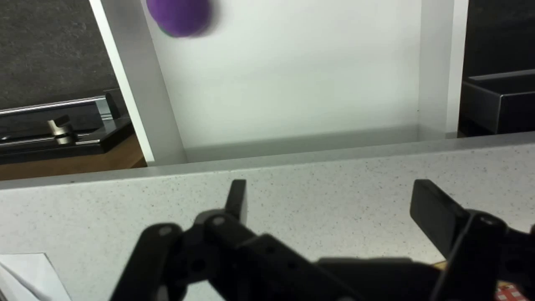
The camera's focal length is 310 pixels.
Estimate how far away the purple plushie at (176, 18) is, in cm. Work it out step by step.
Real span ≈ 7.0 cm
Edges: (153, 18), (210, 18)
Span in the image = 210 - 153 = 57 px
Depth = focal length * real span / span in the image = 310 * 7.0 / 57 = 38.1 cm
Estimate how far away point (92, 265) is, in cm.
41.4
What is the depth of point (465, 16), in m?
0.305
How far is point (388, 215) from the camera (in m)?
0.328
